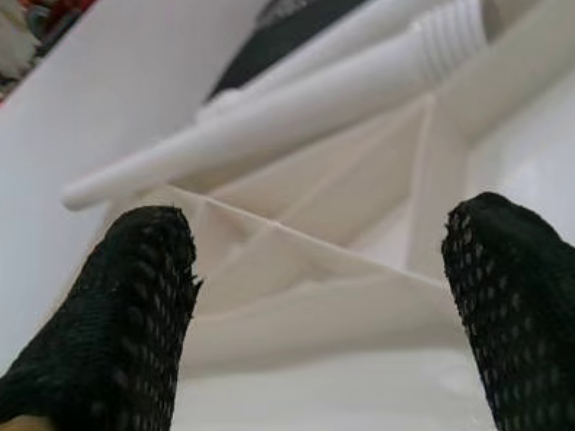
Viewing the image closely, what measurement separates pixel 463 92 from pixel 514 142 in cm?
3.3

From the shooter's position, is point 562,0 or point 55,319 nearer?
point 55,319

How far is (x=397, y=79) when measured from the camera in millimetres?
288

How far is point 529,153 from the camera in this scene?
0.763 ft

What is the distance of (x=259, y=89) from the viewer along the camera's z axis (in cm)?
40.7

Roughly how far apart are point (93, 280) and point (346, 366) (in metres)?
0.164

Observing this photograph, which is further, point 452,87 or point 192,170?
point 192,170

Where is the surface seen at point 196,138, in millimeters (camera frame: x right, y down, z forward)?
(-65, -54, 416)

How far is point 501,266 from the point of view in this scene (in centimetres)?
8.0

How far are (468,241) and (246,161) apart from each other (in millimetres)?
316

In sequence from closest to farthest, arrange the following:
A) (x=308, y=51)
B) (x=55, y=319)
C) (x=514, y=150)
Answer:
(x=55, y=319), (x=514, y=150), (x=308, y=51)

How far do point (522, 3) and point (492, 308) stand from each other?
22.6cm

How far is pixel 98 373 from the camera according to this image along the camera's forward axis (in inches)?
2.34

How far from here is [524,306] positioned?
72mm

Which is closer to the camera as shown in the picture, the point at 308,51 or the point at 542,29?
the point at 542,29

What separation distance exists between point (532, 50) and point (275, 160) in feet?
0.567

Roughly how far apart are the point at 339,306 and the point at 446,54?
0.128 m

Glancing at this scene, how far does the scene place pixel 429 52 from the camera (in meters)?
0.274

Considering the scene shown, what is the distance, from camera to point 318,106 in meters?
0.337

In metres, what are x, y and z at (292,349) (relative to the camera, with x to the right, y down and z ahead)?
(0.002, 0.057, 0.250)

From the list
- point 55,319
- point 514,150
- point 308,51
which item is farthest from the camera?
point 308,51

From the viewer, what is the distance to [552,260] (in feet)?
0.239

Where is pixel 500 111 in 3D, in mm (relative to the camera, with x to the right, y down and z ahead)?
(90, -44, 253)
